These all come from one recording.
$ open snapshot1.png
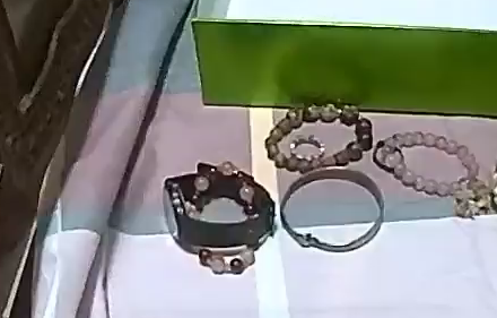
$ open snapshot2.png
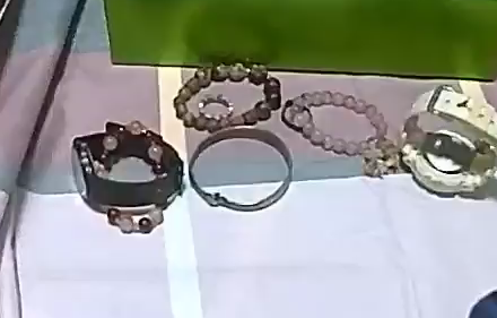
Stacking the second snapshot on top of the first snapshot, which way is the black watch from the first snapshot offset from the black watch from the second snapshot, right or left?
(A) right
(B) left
(A)
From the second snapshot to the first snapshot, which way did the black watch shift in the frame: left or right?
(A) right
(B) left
(A)
